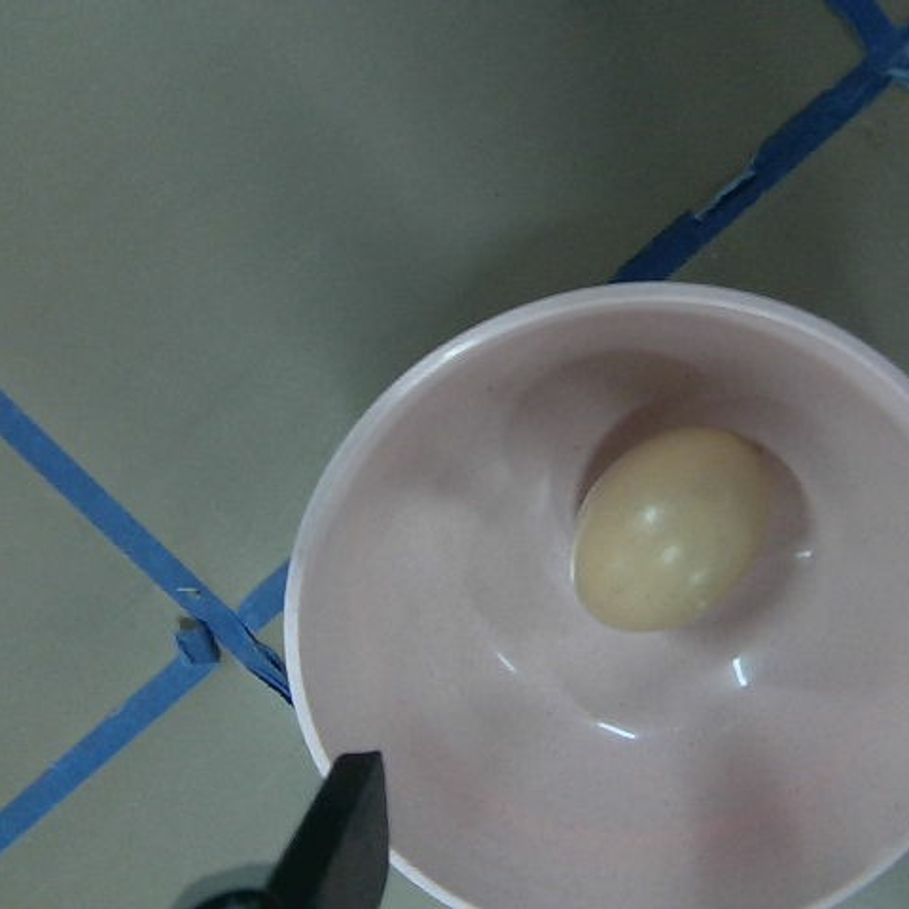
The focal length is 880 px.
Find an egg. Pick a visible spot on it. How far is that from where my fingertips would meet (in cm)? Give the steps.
Where the fingertips would meet: at (646, 771), depth ≈ 16.0 cm
Egg: at (673, 521), depth ≈ 21.0 cm
Ahead = object depth - fingertip depth = 21.0 - 16.0 = 5.0 cm
Right of the fingertips ≈ 1.0 cm
Down from the fingertips ≈ -4.2 cm
Total distance = √(ahead² + right² + down²) = √(5.0² + 1.0² + (-4.2)²) = 6.6 cm
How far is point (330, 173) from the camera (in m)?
0.221
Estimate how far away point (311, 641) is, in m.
0.188
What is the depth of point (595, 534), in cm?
21.8
